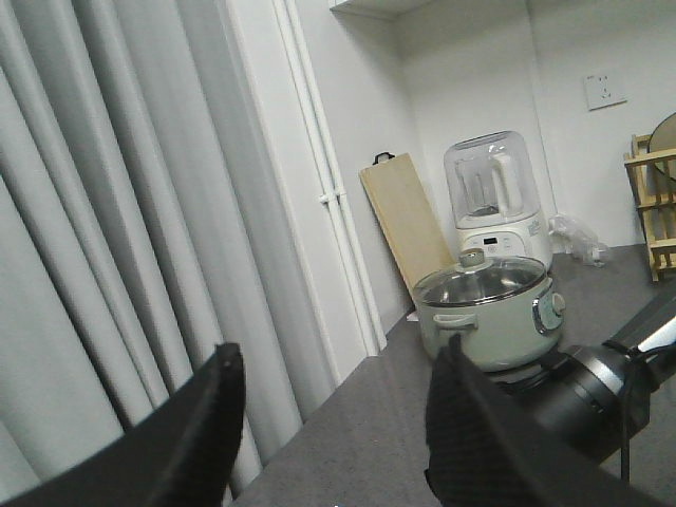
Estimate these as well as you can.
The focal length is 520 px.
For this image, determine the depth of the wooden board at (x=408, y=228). Its depth is about 125.9 centimeters.
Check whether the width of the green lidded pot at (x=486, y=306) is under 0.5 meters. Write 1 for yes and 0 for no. 1
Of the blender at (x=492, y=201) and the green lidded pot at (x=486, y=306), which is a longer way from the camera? The blender, it's more distant.
